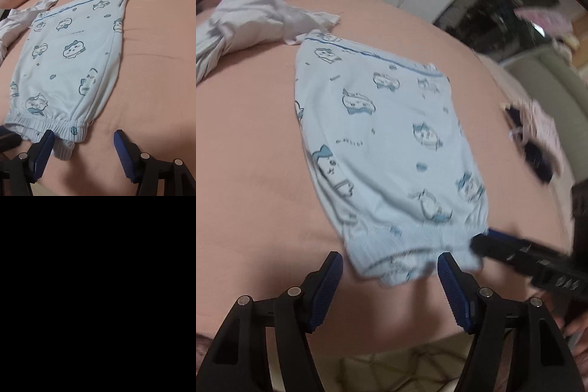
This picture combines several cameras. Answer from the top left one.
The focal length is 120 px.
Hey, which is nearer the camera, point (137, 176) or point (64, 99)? point (137, 176)
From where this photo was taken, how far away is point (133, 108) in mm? 133
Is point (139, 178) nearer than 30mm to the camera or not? No
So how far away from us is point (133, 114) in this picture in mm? 131
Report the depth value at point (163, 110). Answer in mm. 121
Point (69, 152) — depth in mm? 131
